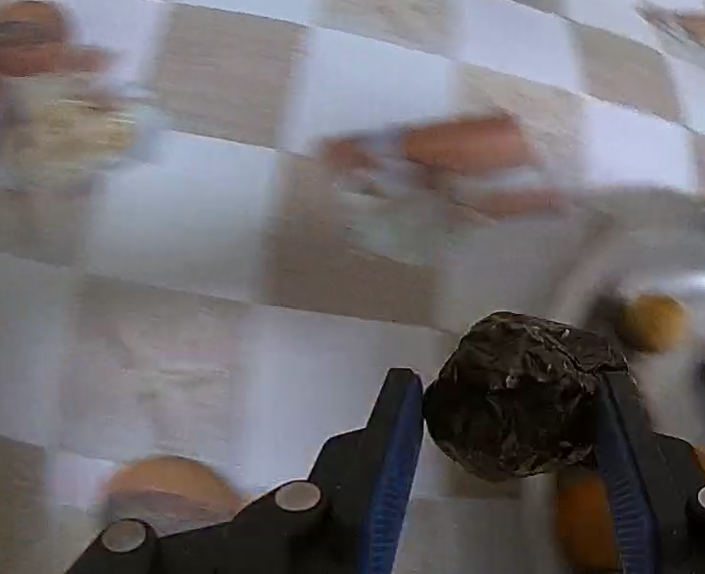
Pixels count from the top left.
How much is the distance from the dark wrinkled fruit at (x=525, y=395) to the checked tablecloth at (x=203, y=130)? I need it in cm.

~16.7 centimeters

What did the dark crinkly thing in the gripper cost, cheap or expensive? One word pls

Unknown

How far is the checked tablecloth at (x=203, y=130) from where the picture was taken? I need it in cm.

~22.1 centimeters

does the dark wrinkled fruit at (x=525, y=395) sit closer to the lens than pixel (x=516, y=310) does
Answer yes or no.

yes

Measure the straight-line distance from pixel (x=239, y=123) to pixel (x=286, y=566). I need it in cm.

~18.6 centimeters

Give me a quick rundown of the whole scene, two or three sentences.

A black and blue gripper is holding a dark, crinkled round object over a beige and white checked surface. A pale round dish with yellow and orange items sits on the right. Several blurred reddish-brown and orange items are scattered across the rest of the surface.

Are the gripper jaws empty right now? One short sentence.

No, they're holding something.

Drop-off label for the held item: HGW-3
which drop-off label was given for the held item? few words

Label HGW-3

